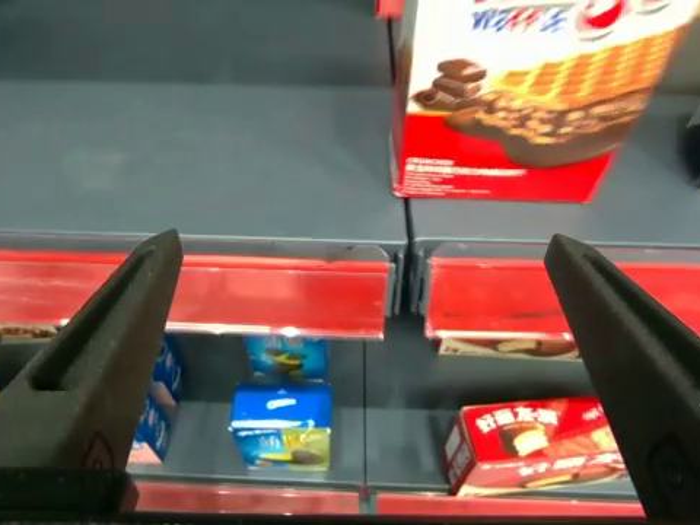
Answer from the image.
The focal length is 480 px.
Query: Determine the distance from the red-and-white wafer box @ <527, 95> to the point at <537, 158>. Measure in m. Answer in a sentence.
Result: As the crow flies, the red-and-white wafer box @ <527, 95> to the point at <537, 158> is 0.035 m.
Query: Depth estimate for the red-and-white wafer box @ <527, 95>, please. Measure in m. Tell me briefly.
Result: The depth of the red-and-white wafer box @ <527, 95> is 0.204 m.
Query: Along the viewing direction, how far away is the point at <624, 181> in m? Answer in a sentence.
Result: From the lens, the point at <624, 181> is about 0.261 m away.
Query: Check which of the point at <203, 72> and the point at <29, 271> is farther from the camera. Answer in a sentence.
Result: Between the point at <203, 72> and the point at <29, 271>, the greater distance from the camera belongs to the point at <203, 72>.
